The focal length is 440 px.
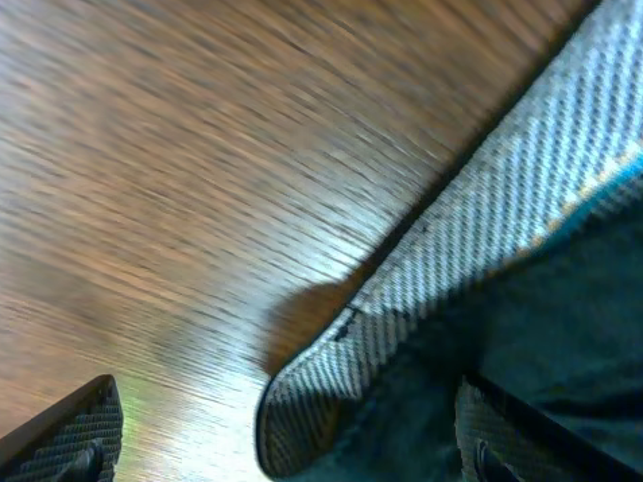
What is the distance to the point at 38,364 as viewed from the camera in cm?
10.0

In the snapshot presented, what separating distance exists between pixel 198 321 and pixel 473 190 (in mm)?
60

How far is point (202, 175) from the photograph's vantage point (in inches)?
2.73

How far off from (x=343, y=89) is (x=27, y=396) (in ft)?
0.37

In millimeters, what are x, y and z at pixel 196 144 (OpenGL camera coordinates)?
(-19, 15, -66)

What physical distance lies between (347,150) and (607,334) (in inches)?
2.63

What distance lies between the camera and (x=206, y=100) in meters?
0.06

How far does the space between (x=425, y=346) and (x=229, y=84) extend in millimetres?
68

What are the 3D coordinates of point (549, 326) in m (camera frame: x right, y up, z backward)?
(0.046, -0.017, -0.092)

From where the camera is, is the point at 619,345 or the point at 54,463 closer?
the point at 54,463

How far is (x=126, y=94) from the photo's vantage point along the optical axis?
0.06 metres

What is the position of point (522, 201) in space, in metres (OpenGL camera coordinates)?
(0.033, 0.007, -0.075)

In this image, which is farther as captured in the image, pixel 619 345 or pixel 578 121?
pixel 619 345

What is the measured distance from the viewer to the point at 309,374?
103mm

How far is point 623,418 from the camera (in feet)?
0.35

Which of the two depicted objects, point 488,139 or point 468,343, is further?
point 468,343

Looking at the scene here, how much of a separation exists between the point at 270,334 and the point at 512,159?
59 mm

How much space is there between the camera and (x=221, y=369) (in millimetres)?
103

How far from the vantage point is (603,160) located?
7.0 cm

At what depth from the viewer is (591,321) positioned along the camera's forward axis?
3.55 inches
